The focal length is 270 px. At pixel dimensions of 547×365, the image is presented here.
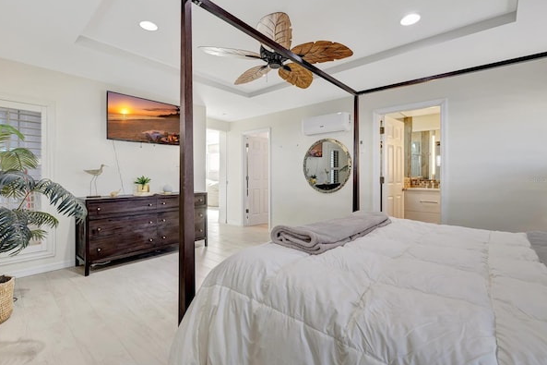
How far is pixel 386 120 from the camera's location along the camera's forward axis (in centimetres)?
413

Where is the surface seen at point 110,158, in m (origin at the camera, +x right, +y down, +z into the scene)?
(-2.24, -0.33, 3.59)

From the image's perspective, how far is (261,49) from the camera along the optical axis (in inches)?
85.2

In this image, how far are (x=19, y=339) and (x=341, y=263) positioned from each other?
2.23m

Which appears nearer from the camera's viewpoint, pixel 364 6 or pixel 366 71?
pixel 364 6

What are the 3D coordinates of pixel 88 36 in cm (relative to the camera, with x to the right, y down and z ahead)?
(-182, -143, 255)

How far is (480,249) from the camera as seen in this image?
149 centimetres

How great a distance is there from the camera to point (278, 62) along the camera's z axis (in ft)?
7.18

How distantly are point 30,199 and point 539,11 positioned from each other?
5119 mm

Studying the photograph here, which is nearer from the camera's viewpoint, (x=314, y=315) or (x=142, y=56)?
(x=314, y=315)

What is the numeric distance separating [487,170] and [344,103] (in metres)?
2.16

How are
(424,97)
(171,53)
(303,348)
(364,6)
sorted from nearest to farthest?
(303,348) → (364,6) → (171,53) → (424,97)

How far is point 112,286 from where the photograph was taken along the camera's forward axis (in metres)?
2.65

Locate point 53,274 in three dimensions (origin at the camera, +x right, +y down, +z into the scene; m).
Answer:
(-2.48, 1.04, 2.96)

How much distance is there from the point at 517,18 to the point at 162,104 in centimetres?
415

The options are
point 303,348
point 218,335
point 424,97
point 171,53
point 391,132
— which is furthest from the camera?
point 391,132

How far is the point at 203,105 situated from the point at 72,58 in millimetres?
2121

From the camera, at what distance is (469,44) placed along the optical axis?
260 cm

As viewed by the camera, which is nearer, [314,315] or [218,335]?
[314,315]

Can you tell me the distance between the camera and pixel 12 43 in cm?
249

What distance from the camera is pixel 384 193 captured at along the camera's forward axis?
408cm

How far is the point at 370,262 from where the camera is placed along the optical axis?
4.04ft

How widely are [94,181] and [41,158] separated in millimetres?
604
